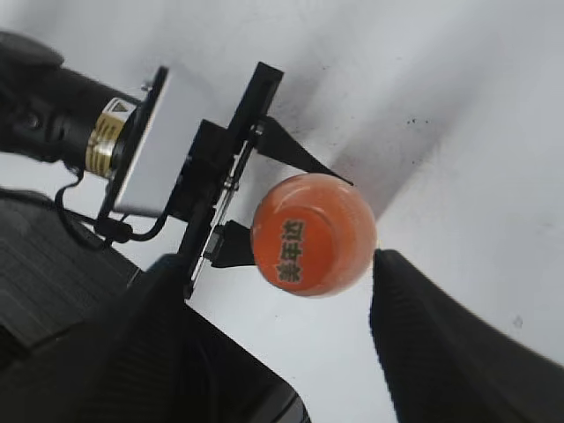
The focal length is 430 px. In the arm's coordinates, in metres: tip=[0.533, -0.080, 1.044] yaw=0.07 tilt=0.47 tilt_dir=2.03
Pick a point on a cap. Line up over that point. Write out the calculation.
Cap: pixel (307, 237)
Spot straight below the gripper: (295, 266)
Offset right in the picture ≈ 0.004 m
Offset up in the picture ≈ 0.011 m
Picture right, in the arm's axes = (cos(yaw), sin(yaw)) = (cos(0.07), sin(0.07)) = (0.998, 0.070)
Picture up, in the arm's axes = (-sin(yaw), cos(yaw)) = (-0.070, 0.998)
Move = offset right · picture right + offset up · picture up = 0.004 · (0.998, 0.070) + 0.011 · (-0.070, 0.998) = (0.003, 0.011) m
New position = tip + move = (0.533, -0.080) + (0.003, 0.011) = (0.536, -0.069) m
Length of the move = √(0.003² + 0.011²) = 0.011 m
Lined up already (within 0.02 m)? 0.011 < 0.02, so yes
